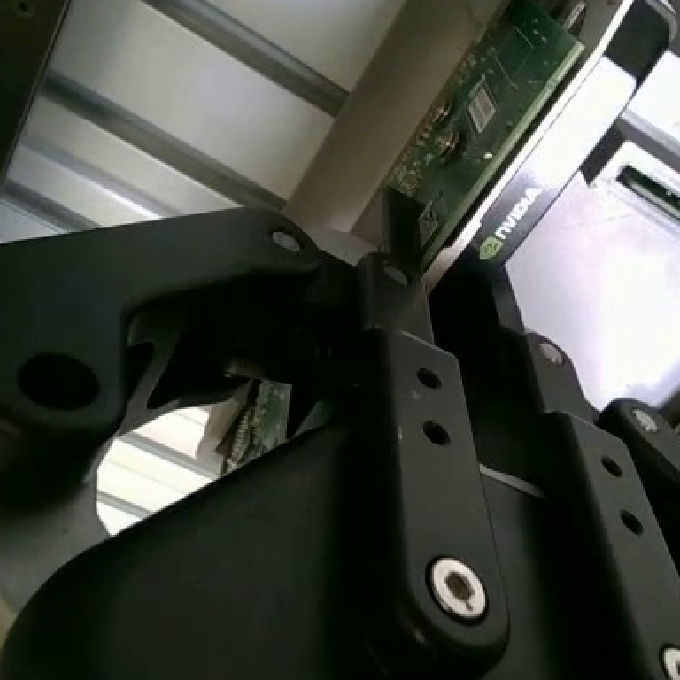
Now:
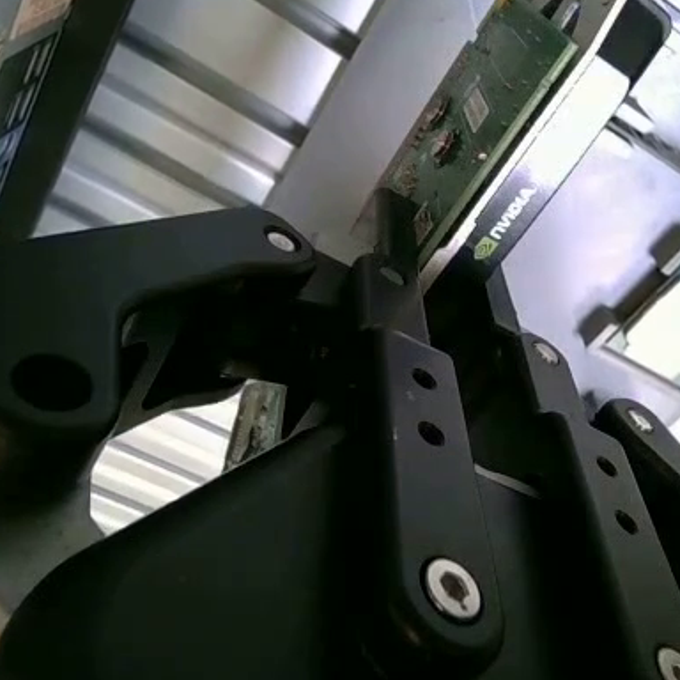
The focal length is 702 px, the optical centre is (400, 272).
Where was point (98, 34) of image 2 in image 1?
[11, 90]
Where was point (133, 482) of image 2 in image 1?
hidden
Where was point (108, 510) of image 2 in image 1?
hidden
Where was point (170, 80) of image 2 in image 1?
[113, 143]
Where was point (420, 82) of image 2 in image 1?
hidden
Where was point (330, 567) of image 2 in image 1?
on the gripper
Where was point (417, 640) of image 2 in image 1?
on the gripper
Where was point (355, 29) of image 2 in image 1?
[343, 81]
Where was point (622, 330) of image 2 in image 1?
hidden
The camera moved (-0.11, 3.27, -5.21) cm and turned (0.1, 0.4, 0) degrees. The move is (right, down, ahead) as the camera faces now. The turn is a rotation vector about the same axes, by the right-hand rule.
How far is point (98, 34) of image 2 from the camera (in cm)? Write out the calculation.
In image 1: (11, 90)
Lens distortion: small
With the camera's turn undone = (11, 90) rotated by (-0.1, -0.4, 0) degrees = (5, 91)
Disparity in x = 5 − 98 = -93 px
Pixels from centre = 5 − 400 = -395 px
Depth = (focal length × move right − pixels from centre × move ahead) ÷ disparity = (702 × (-0.11) − (-395) × (-5.21)) ÷ (-93) = (-77.22 − 2057.95) ÷ (-93) = -2135.17 ÷ (-93) = 23.0 cm
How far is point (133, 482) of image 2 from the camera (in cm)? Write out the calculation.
In image 1: hidden, so can't triangulate
Depth ≈ 37.3 cm
